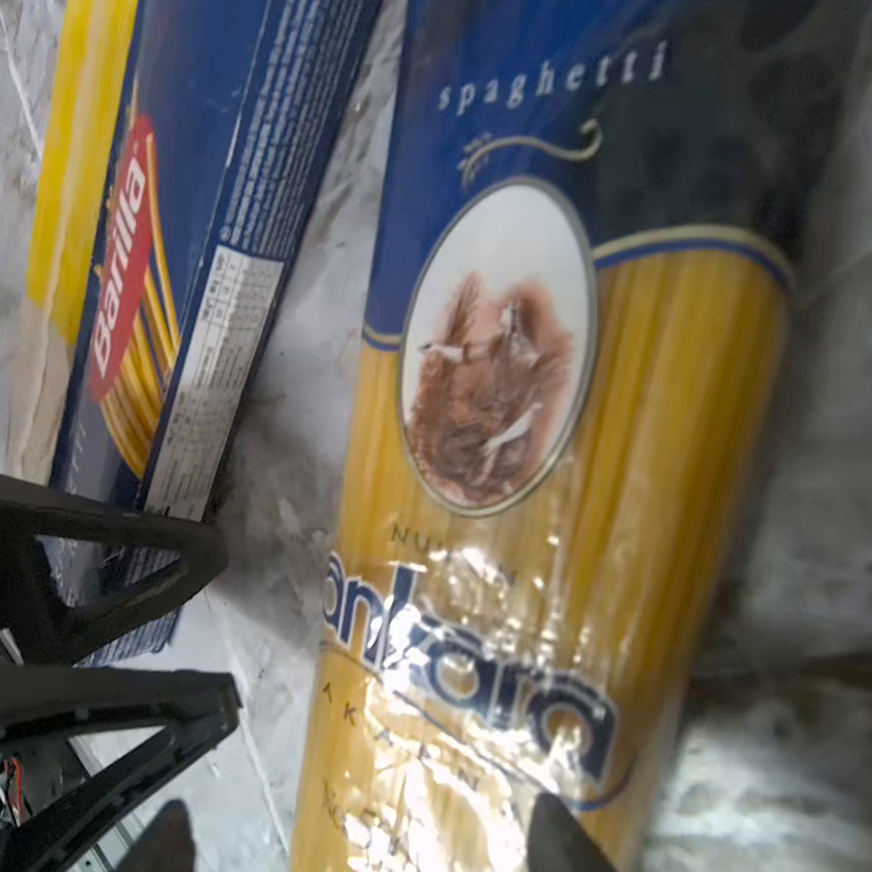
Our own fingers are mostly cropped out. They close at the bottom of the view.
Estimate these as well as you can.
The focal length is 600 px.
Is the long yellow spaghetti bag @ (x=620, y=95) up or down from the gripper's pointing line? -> You'd move up.
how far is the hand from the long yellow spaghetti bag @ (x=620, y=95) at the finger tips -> Something like 115 millimetres.
